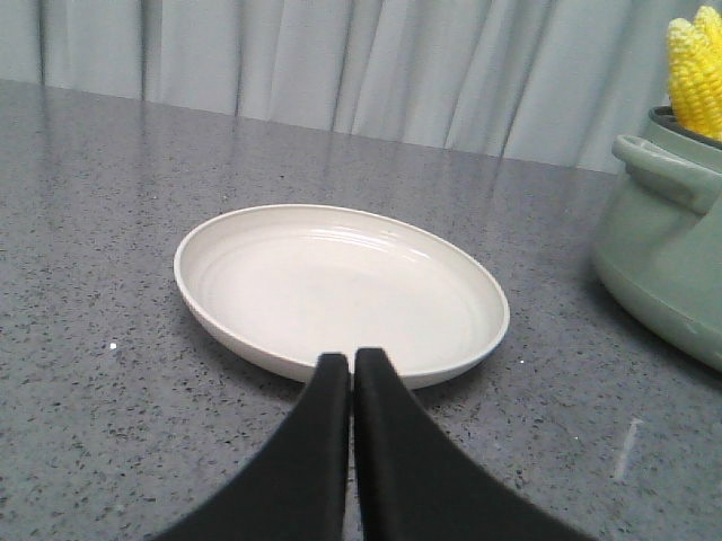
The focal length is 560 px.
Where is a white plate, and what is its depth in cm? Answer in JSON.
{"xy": [340, 283], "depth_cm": 36.1}
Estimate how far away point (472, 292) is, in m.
0.357
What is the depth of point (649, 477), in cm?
26.2
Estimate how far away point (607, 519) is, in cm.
23.6
